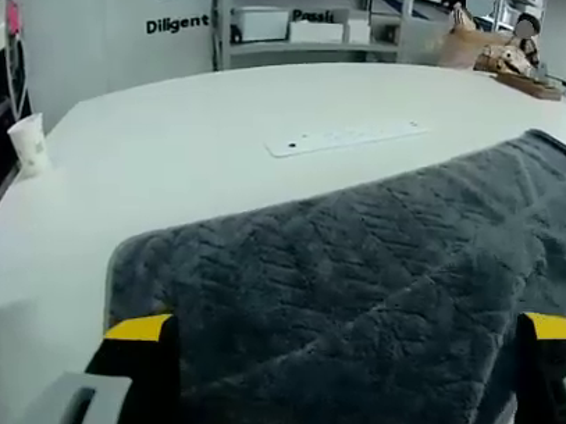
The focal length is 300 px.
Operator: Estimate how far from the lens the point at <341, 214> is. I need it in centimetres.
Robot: 25.6 centimetres.
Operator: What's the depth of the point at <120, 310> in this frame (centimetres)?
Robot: 17.8 centimetres.
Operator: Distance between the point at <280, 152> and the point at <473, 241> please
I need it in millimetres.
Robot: 246 millimetres.
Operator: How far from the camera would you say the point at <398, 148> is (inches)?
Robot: 14.6 inches.
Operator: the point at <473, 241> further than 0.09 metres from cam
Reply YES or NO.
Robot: YES.
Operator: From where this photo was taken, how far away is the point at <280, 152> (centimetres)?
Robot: 36.4 centimetres.
